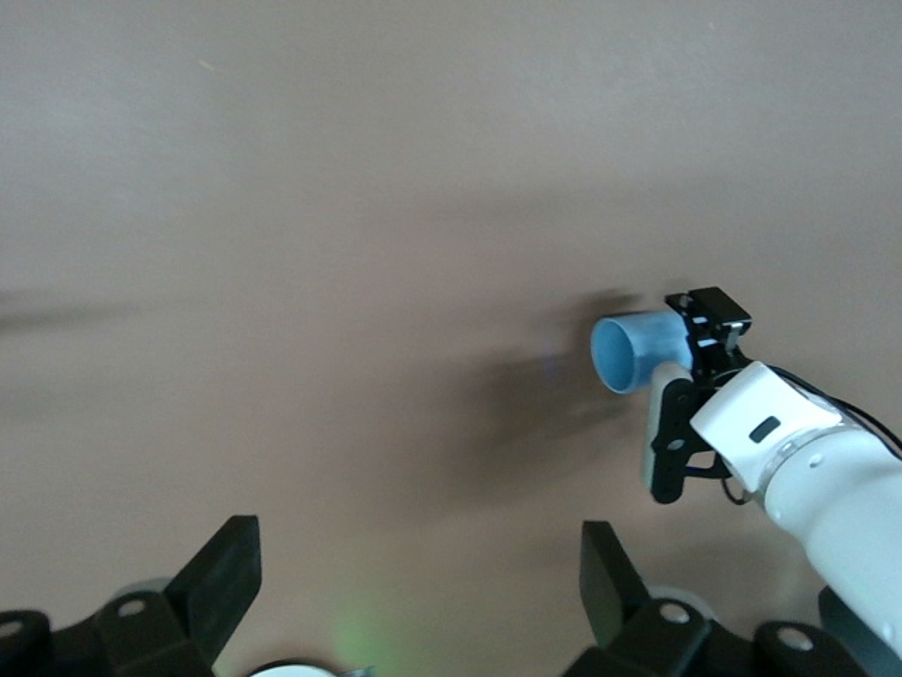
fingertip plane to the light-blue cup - 360 mm
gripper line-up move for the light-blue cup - 177 mm right / 31 mm up
